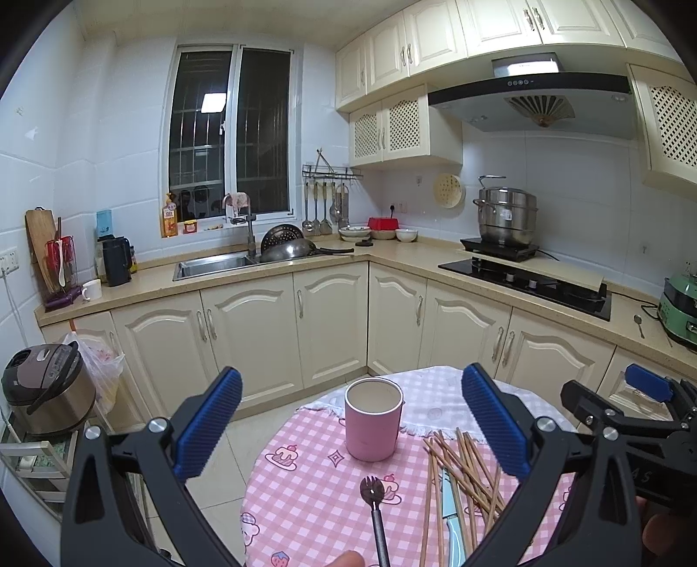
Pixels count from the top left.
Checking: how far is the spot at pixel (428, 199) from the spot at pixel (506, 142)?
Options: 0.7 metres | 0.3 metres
0.7 metres
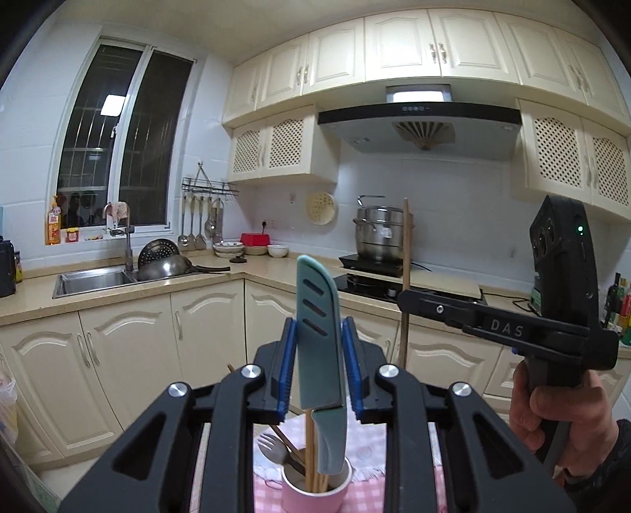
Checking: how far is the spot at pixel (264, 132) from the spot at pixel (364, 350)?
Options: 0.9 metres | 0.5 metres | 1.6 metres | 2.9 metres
1.6 metres
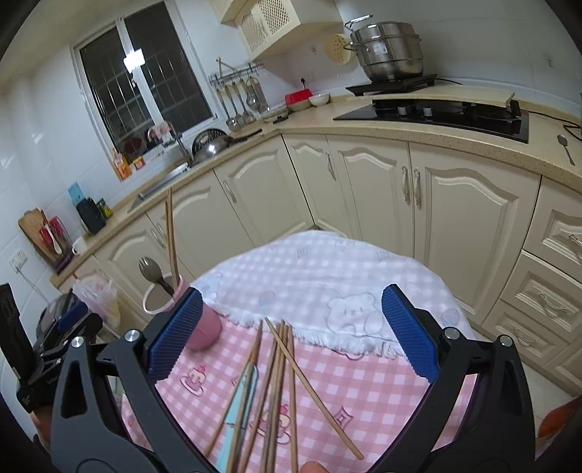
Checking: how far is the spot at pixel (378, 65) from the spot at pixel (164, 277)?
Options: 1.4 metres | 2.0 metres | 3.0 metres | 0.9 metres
0.9 metres
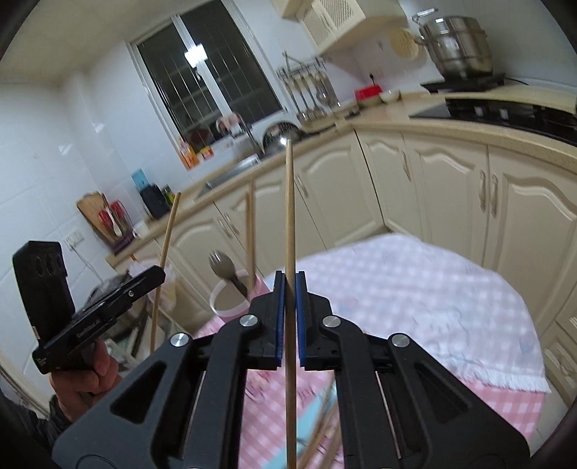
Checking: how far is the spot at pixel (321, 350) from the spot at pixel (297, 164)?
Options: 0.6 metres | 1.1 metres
1.1 metres
